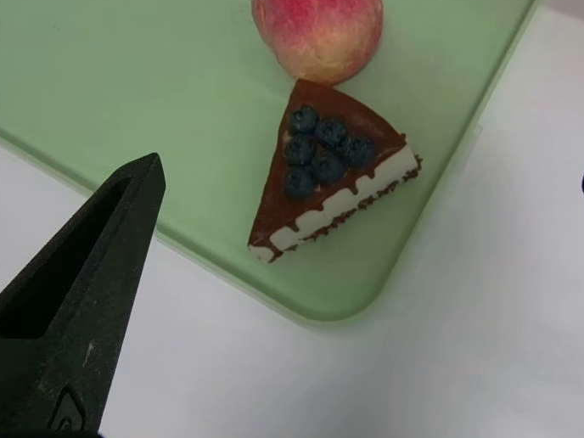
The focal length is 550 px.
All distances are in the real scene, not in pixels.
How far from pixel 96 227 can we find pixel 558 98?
10.83 inches

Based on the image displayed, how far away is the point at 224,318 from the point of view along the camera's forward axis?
307 millimetres

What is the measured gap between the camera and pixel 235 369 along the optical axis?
29.8cm

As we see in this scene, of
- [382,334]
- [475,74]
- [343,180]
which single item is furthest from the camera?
[475,74]

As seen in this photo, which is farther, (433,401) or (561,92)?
(561,92)

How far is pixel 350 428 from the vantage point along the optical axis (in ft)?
0.91

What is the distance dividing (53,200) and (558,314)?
298 mm

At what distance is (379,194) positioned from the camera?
29.5 centimetres

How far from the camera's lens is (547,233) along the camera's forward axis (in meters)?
0.28

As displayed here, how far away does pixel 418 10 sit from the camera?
0.32 meters

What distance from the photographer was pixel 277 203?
0.879ft

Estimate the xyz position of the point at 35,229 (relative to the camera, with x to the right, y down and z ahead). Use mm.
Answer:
(-158, 6, 350)

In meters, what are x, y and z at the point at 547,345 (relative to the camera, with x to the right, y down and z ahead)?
(0.125, 0.062, 0.265)

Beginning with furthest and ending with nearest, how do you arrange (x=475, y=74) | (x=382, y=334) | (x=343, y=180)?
(x=475, y=74), (x=382, y=334), (x=343, y=180)

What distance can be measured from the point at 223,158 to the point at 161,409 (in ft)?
0.47

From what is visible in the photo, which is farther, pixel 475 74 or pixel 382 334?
pixel 475 74

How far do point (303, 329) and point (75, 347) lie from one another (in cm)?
22.2

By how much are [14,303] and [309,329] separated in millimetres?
223

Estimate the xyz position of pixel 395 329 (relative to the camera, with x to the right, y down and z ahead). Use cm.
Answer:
(5.4, 5.7, 28.4)

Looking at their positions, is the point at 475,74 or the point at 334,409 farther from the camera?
the point at 475,74

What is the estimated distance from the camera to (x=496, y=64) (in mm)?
303

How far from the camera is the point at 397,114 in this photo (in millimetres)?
310

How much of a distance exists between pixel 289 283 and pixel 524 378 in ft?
0.42
